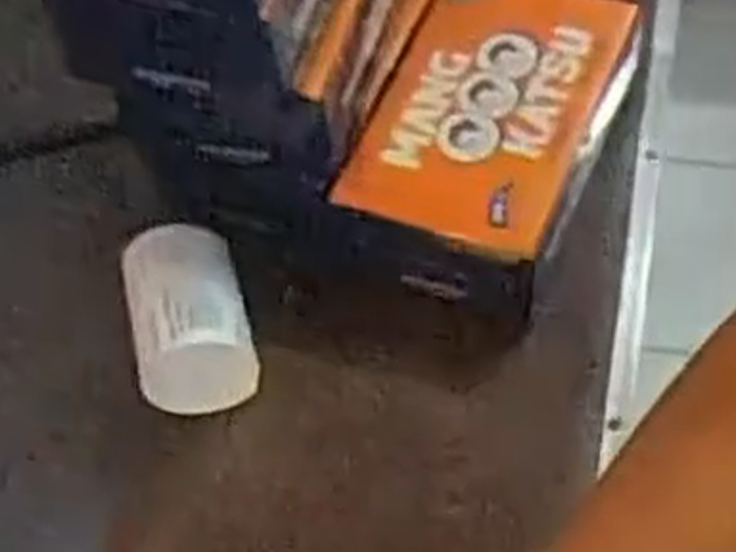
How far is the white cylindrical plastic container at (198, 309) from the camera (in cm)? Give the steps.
Edge pixels: (174, 223), (206, 417)
True size ≈ 9.9 cm
Size in pixels = √((206 − 174)² + (417 − 223)²) = 197 px
Focal length ≈ 1390 px
Distance from the camera = focal length × true size ÷ size in pixels = 1390 × 9.9 ÷ 197 = 69.9 cm
